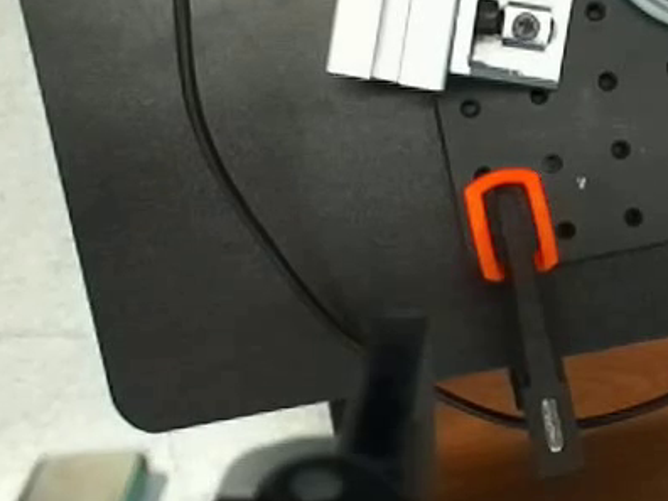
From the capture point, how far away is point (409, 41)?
435mm

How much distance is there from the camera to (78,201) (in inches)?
20.39

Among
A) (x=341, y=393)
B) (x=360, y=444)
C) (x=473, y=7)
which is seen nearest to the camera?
(x=360, y=444)

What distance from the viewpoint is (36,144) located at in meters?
1.50

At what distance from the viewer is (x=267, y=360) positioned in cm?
51.6

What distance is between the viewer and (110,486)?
11.7 cm

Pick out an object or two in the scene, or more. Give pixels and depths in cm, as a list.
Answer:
- black bench (238, 161): 50.4 cm

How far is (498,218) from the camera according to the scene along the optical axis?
0.47 metres

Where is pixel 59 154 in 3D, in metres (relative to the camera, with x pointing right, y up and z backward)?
(-0.105, 0.038, -0.516)

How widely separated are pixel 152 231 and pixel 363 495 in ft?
1.34

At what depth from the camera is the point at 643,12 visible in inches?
18.25

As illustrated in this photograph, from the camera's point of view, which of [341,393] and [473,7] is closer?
[473,7]

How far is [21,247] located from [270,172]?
1.07m

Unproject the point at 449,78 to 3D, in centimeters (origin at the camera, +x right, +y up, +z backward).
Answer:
(4.5, 6.7, -47.9)

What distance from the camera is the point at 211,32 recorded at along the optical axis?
498 millimetres

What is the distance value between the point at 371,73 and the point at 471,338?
12.2cm

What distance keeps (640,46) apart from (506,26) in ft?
0.17
